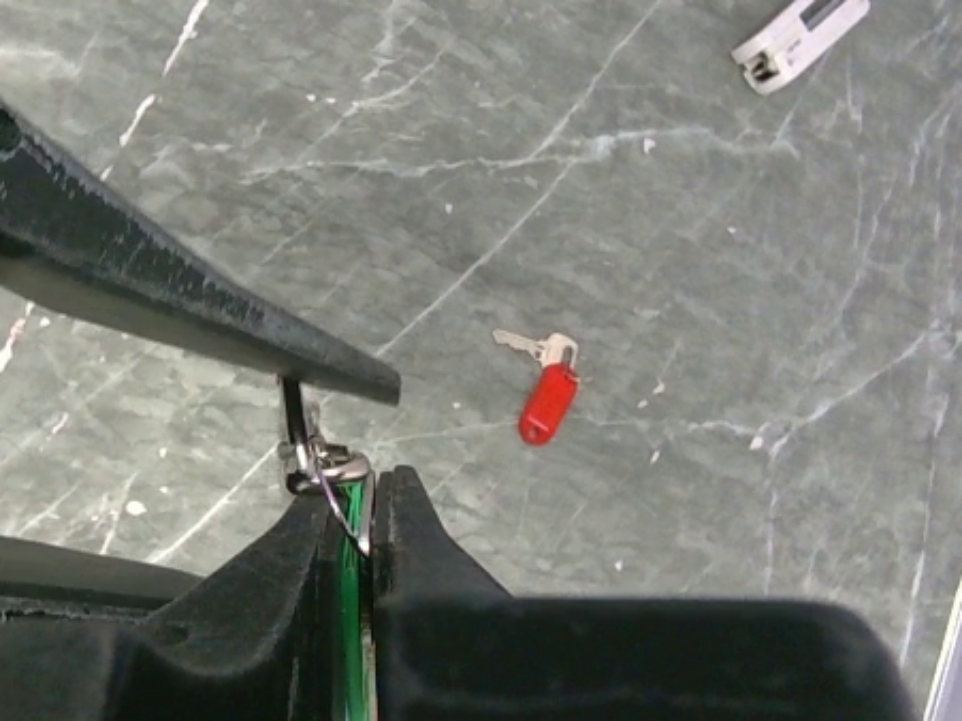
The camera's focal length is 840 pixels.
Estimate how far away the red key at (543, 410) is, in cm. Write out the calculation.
Real size ≈ 5.0 cm
Endpoints: (528, 443), (567, 364)
Size in the image = sqrt((567 - 528)^2 + (443 - 364)^2) = 88 px
Depth = focal length * real size / size in the image = 840 * 5.0 / 88 = 47.7 cm
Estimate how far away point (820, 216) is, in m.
0.55
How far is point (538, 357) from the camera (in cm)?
47.0
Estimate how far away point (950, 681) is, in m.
0.56
